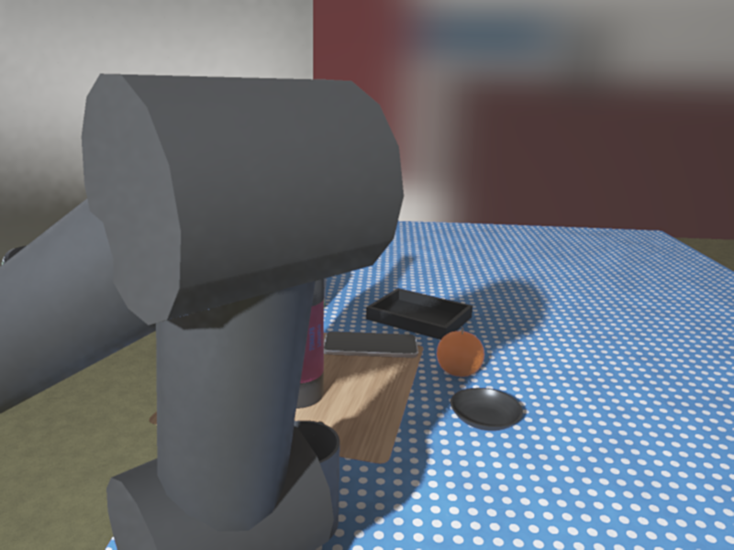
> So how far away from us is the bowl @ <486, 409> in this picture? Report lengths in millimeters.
779mm
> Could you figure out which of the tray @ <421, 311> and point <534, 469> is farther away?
the tray @ <421, 311>
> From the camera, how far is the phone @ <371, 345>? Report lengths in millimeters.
945mm
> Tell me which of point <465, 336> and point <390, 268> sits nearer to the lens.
point <465, 336>
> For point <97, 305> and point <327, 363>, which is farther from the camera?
point <327, 363>
